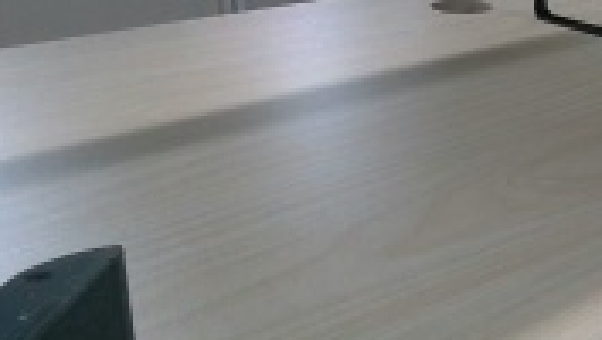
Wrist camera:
[INFO] depth to the light wooden table @ (406, 256): 249 millimetres
[INFO] the surface at (528, 22) depth estimate: 533 millimetres
[INFO] further back: the surface at (369, 86) or the surface at (532, 175): the surface at (369, 86)
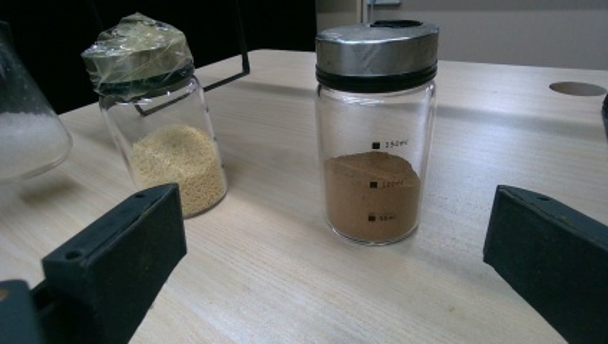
[INFO] depth to the silver metal cap @ (376, 43): 119 millimetres
[INFO] the surface at (340, 295) depth estimate: 151 millimetres
[INFO] further back: the surface at (531, 288) or the surface at (98, 49): the surface at (98, 49)
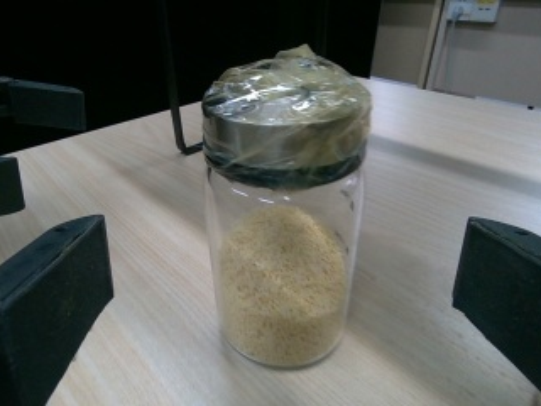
[INFO] depth to the surface at (420, 142): 359 millimetres
[INFO] the surface at (457, 379) depth estimate: 154 millimetres
[INFO] further back: the grain jar @ (281, 220) or the surface at (169, 164): the surface at (169, 164)
